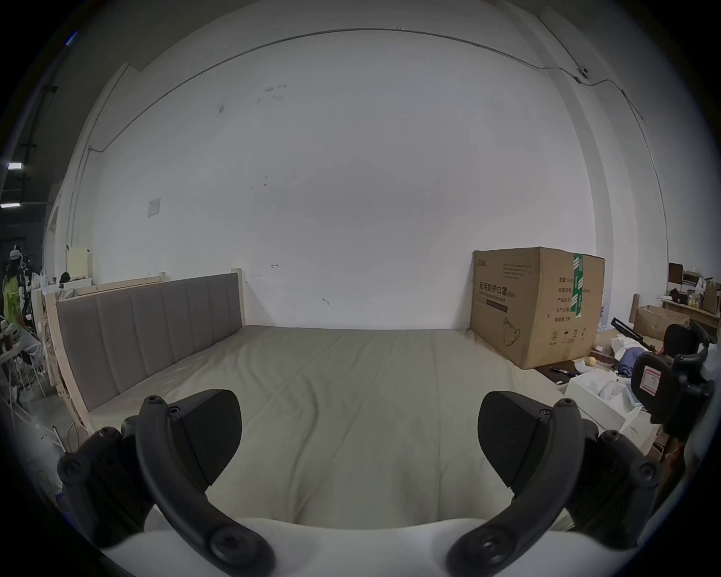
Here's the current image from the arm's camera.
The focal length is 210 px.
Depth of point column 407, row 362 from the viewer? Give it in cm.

82.0

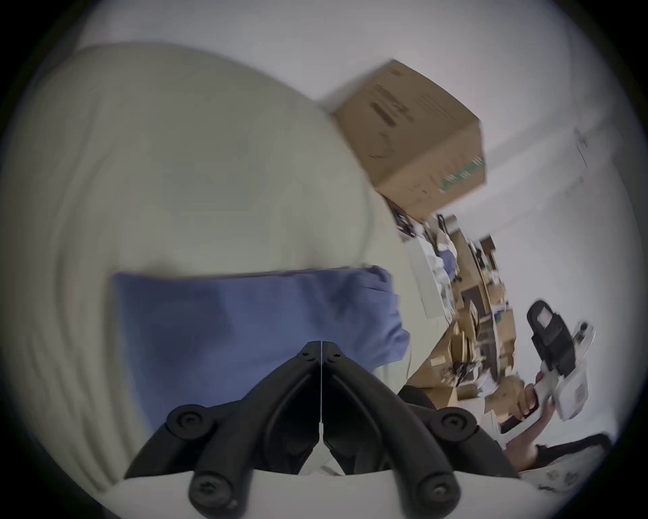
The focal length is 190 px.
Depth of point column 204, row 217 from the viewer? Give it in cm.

19.7

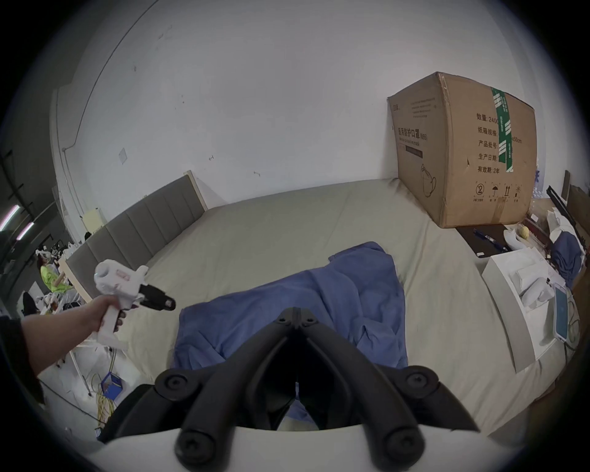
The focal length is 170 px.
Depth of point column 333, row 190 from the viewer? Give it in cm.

94.1

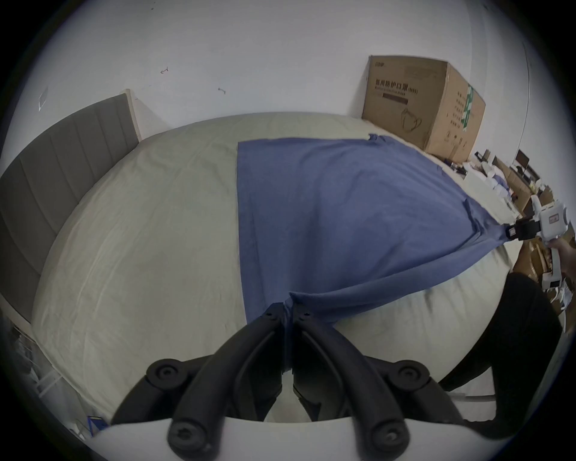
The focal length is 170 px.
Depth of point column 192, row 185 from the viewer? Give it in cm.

28.0

